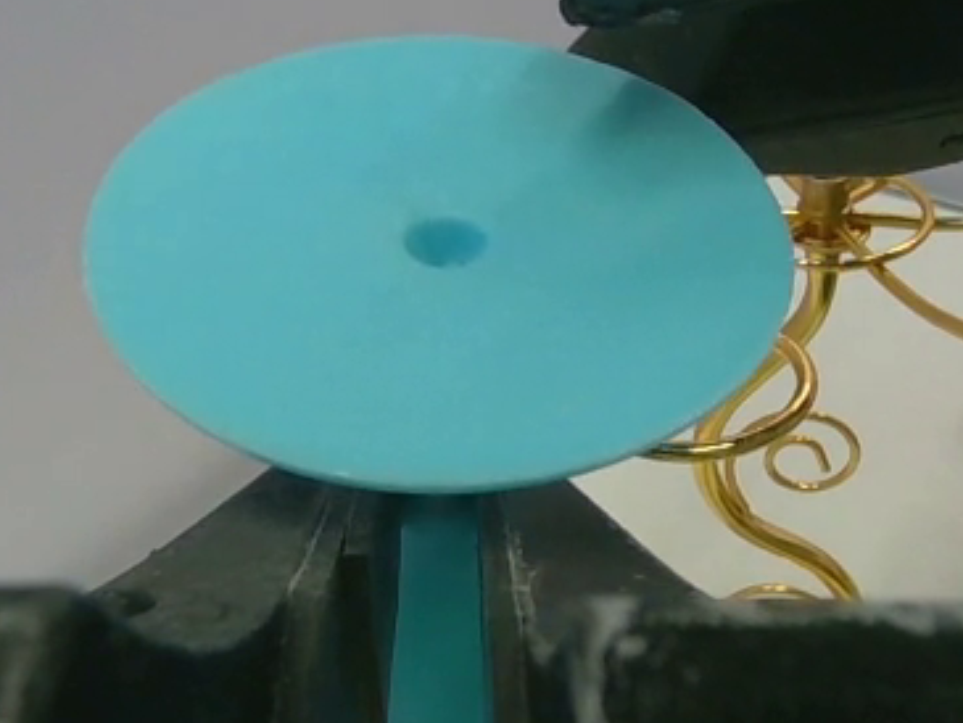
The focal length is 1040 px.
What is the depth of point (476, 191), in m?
0.114
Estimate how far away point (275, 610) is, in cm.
7.1
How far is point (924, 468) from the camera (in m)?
0.620
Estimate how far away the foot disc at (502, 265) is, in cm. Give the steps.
Actual size ≈ 7.2 cm
Endpoints: (85, 265), (792, 265)
Apparent size = 792 − 85 = 707 px
Distance = focal length × actual size / apparent size = 1040 × 7.2 / 707 = 10.6 cm
